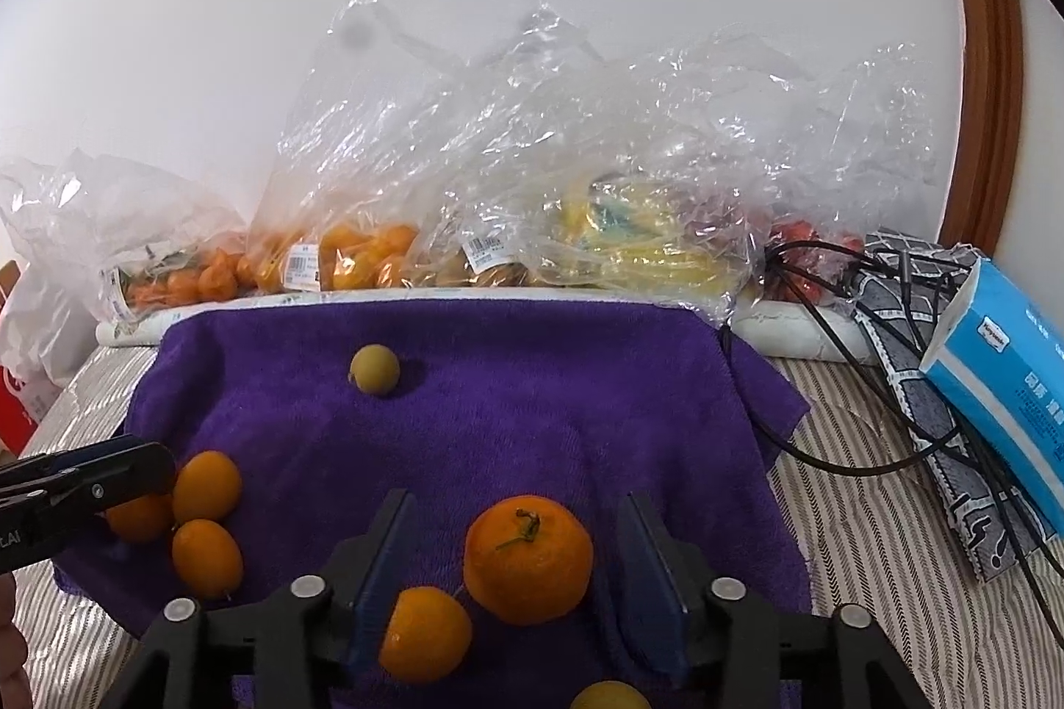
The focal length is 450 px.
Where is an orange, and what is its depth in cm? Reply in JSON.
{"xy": [527, 552], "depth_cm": 12.9}
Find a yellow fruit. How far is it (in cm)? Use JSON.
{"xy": [209, 486], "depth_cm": 17.4}
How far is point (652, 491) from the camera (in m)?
0.175
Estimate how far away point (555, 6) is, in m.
0.261
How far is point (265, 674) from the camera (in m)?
0.050
